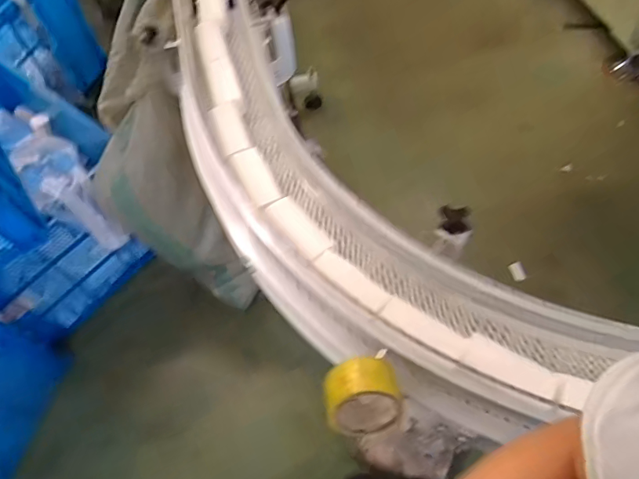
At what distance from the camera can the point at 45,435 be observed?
1396mm

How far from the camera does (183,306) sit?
1.567 metres

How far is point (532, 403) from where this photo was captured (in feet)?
1.792

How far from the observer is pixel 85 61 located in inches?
79.69

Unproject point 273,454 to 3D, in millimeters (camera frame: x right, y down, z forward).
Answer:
(-132, 613, 1360)

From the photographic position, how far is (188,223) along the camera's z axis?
3.996 feet

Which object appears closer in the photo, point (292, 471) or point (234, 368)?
point (292, 471)

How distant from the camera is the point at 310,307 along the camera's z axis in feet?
2.300

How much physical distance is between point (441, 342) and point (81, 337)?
4.211 ft

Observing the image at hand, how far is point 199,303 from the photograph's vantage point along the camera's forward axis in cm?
158.0

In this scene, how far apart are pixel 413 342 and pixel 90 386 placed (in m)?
1.232

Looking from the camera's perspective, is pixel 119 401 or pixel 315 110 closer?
pixel 119 401

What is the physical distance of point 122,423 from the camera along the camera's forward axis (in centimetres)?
139.5

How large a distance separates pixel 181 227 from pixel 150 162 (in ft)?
0.764

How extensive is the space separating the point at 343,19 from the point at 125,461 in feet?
6.604

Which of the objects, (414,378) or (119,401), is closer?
(414,378)

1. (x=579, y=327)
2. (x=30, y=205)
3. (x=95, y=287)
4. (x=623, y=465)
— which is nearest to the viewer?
(x=623, y=465)

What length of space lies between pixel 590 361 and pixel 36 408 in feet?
4.800

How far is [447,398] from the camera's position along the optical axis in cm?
64.0

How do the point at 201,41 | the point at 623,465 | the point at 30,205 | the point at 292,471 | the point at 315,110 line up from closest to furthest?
the point at 623,465, the point at 201,41, the point at 30,205, the point at 292,471, the point at 315,110

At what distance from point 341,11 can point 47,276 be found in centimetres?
170.8

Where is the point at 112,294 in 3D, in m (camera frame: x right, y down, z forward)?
(-0.686, 0.182, 1.571)

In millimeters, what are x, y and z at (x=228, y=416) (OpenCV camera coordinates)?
(-263, 512, 1377)
